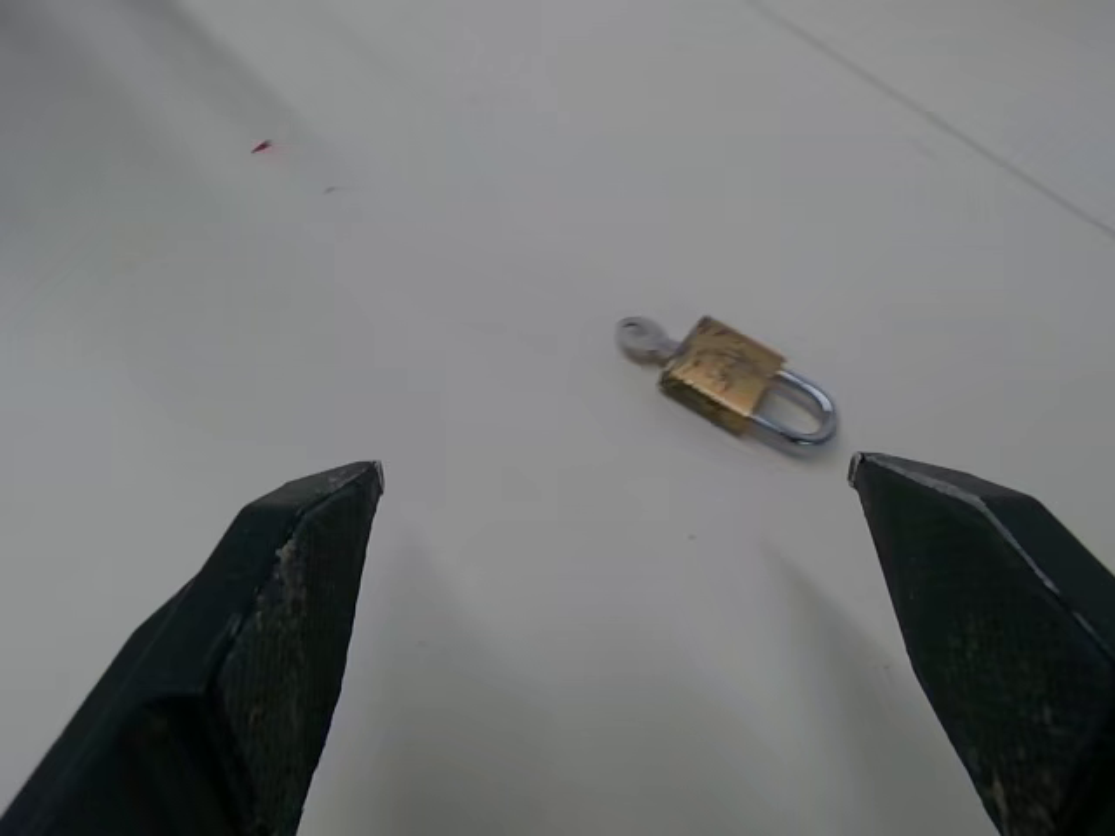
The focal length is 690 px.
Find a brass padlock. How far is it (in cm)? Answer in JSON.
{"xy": [718, 373], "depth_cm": 17.0}
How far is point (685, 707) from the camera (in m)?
0.112
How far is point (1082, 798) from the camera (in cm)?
6.1
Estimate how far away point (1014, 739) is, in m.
0.066
